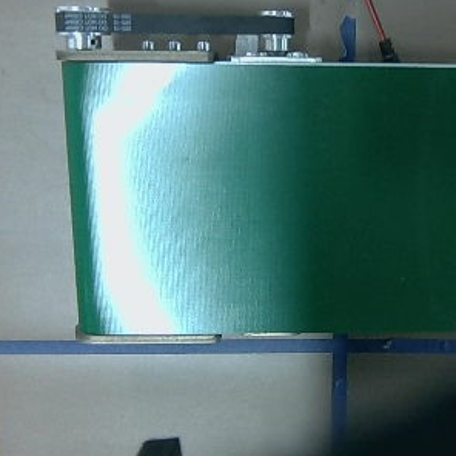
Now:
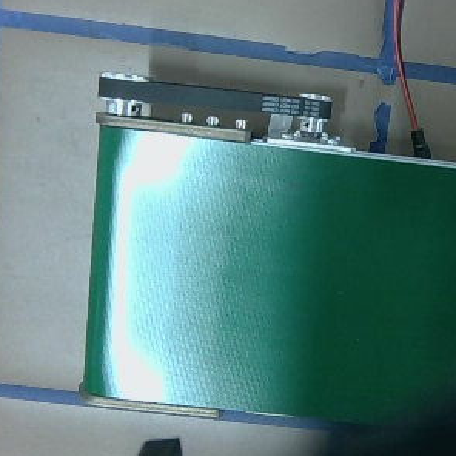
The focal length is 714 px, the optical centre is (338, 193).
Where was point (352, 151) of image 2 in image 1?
[318, 61]
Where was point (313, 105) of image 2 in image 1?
[275, 22]
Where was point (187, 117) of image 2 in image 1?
[148, 45]
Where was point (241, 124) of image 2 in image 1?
[203, 45]
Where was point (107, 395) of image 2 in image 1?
[103, 332]
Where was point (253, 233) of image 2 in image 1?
[229, 154]
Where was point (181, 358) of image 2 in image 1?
[173, 287]
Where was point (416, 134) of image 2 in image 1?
[384, 44]
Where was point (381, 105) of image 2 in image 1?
[345, 19]
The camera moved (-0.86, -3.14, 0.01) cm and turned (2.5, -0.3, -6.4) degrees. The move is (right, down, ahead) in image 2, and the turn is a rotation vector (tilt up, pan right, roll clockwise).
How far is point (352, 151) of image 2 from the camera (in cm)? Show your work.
Match in image 1: (318, 61)
Lens distortion: small
Without the rotation = (318, 61) rotated by (-2.5, 0.3, 6.4) degrees = (335, 92)
Parallax in y = 92 - 151 = -59 px
Pixels from centre = 92 - 193 = -101 px
Depth = (focal length × move down - pixels from centre × move ahead) / parallax = (714 × (-3.14) - (-101) × 0.01) / (-59) = (-2241.96 - (-1.01)) / (-59) = -2240.95 / (-59) = 38.0 cm
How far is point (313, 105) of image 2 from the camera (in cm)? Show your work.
Match in image 1: (275, 22)
Lens distortion: small
Without the rotation = (275, 22) rotated by (-2.5, 0.3, 6.4) degrees = (297, 49)
Parallax in y = 49 - 105 = -56 px
Pixels from centre = 49 - 193 = -144 px
Depth = (focal length × move down - pixels from centre × move ahead) / parallax = (714 × (-3.14) - (-144) × 0.01) / (-56) = (-2241.96 - (-1.44)) / (-56) = -2240.52 / (-56) = 40.0 cm
